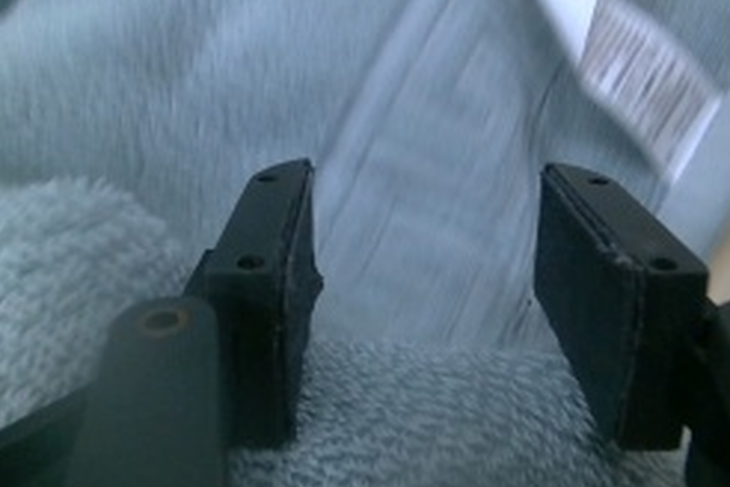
From the image, estimate how long the small white label at [645, 78] really is. No need to be exact.
about 4cm
Straight-line distance, the small white label at [645, 78] to the cloth at [238, 4]? No need to be exact.
about 12cm
